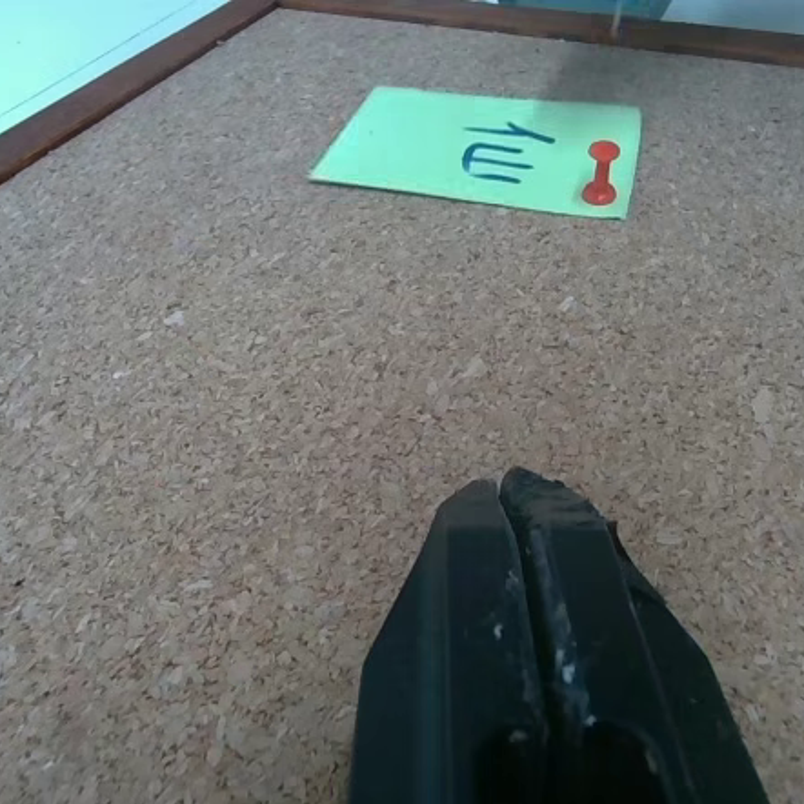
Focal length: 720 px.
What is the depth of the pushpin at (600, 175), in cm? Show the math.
Real size ≈ 1.4 cm
Edge pixels: (599, 205), (602, 141)
Size in the image = sqrt((602 - 599)^2 + (205 - 141)^2) = 64 px
Depth = focal length * real size / size in the image = 720 * 1.4 / 64 = 15.7 cm
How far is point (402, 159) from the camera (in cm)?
17.8
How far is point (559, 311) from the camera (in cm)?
13.7
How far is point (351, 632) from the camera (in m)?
0.096
